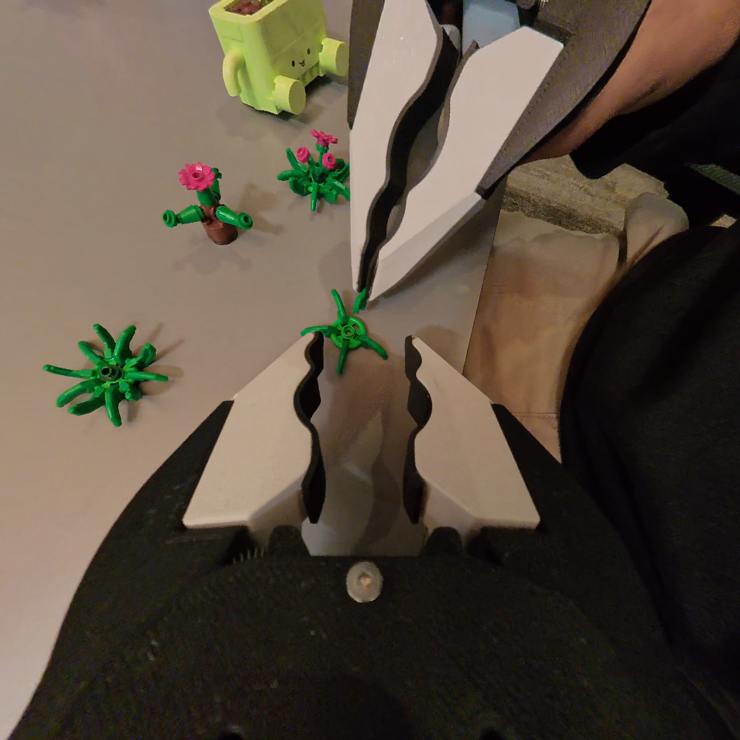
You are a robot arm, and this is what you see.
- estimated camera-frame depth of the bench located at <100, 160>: 0.178 meters.
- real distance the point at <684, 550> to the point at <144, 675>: 0.171 meters.
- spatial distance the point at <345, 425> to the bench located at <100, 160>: 0.207 meters.
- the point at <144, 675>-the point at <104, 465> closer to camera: The point at <144, 675>.
